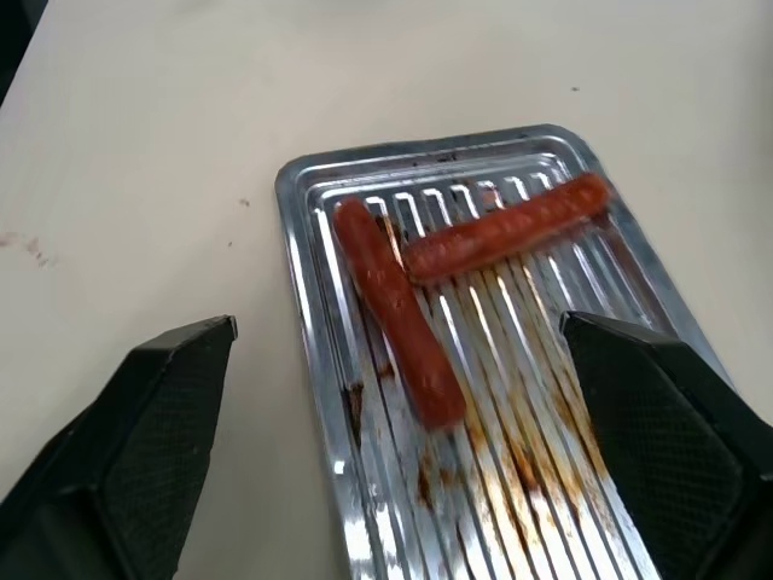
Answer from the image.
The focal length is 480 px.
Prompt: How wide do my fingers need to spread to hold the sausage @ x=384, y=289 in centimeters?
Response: A grasp on the sausage @ x=384, y=289 requires a jaw opening of about 1.4 centimetres.

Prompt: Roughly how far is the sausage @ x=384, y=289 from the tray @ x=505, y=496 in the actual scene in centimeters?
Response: The distance separating the sausage @ x=384, y=289 and the tray @ x=505, y=496 is roughly 7.4 centimetres.

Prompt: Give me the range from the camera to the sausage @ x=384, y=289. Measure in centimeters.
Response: The range from the camera to the sausage @ x=384, y=289 is 15.8 centimetres.

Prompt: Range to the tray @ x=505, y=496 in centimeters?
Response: The camera's distance to the tray @ x=505, y=496 comes out to 14.3 centimetres.

